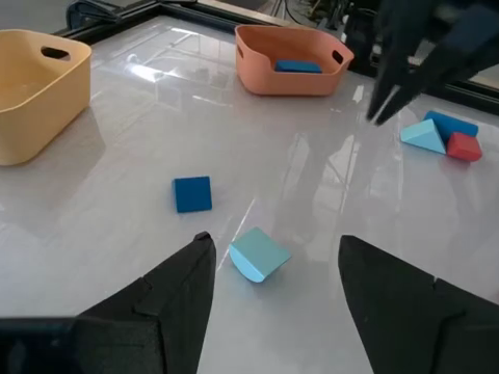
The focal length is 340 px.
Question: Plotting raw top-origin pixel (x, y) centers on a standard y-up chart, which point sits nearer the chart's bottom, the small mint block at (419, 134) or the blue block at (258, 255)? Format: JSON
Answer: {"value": "the small mint block"}

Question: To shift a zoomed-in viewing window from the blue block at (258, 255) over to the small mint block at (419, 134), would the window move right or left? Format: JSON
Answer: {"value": "right"}

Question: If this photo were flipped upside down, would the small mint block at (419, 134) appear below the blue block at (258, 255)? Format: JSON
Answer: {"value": "yes"}

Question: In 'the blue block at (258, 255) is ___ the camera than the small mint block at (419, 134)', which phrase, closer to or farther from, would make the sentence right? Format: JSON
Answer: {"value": "closer to"}

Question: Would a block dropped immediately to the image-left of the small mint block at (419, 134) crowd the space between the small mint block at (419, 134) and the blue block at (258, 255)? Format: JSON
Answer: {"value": "yes"}

